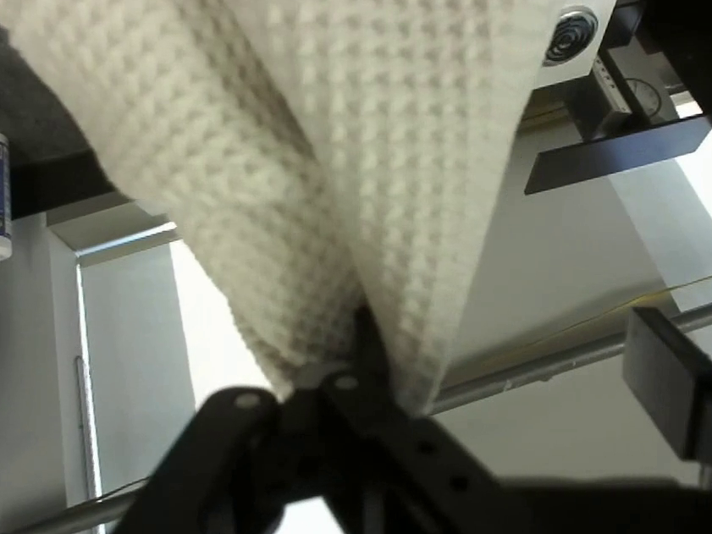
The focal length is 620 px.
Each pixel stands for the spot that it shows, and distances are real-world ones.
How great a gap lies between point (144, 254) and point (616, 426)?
1129mm

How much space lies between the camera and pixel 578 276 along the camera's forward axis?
5.378ft

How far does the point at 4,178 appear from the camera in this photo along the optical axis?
3.627 feet

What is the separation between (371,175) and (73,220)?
126.1 cm

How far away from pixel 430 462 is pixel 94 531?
1.137m

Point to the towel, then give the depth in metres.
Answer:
(386, 125), 0.121 metres

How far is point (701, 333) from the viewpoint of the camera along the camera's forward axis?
168.0 cm

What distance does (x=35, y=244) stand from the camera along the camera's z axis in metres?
1.203

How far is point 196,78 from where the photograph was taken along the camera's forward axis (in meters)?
0.127

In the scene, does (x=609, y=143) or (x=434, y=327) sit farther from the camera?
(x=609, y=143)

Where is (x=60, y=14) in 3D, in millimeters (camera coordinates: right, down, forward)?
(-58, -49, 124)

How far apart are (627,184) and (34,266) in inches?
59.50

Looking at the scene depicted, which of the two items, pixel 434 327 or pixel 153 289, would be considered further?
pixel 153 289

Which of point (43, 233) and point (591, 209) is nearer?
point (43, 233)

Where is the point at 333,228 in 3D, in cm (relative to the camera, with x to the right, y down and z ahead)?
(-0.5, -0.9, 14.0)

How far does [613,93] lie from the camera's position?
1.450 meters

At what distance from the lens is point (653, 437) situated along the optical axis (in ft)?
4.522

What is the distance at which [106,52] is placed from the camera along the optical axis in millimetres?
126
